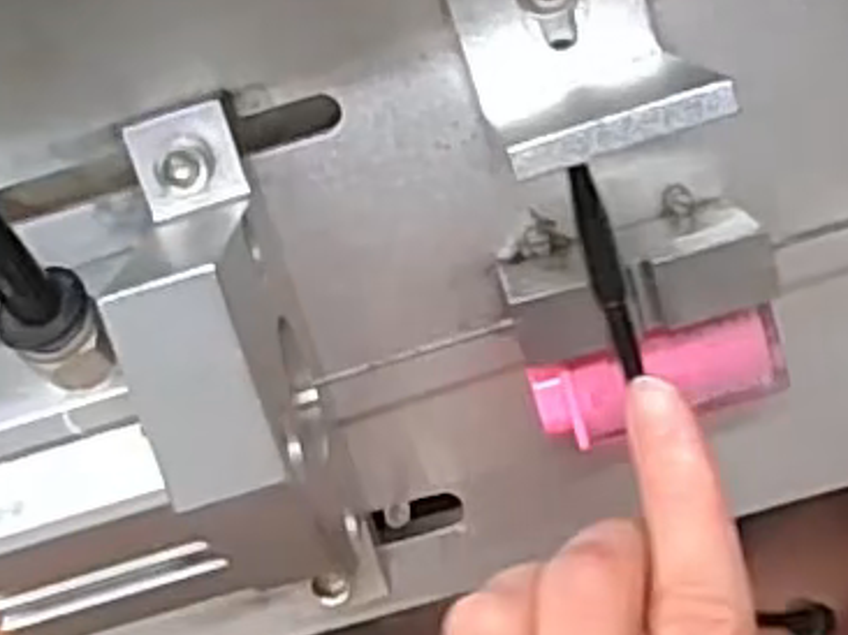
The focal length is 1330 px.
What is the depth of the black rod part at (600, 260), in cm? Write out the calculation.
Edges: (572, 167), (639, 379)
Actual size: about 4.0 cm
Apparent size = sqrt((639 - 572)^2 + (379 - 167)^2) = 222 px
Distance = focal length * actual size / apparent size = 1330 * 4.0 / 222 = 24.0 cm
